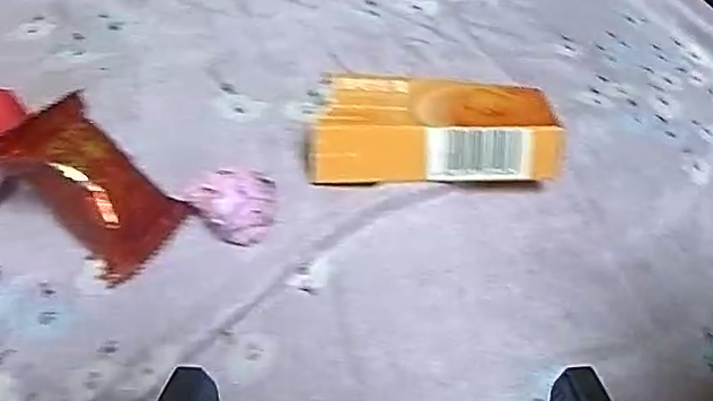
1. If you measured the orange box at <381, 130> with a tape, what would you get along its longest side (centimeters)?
About 10.4 centimeters
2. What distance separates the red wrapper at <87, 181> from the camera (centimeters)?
About 23.2 centimeters
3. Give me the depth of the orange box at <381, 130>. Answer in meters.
About 0.282 meters
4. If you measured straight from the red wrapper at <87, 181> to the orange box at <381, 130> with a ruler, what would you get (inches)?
About 4.6 inches
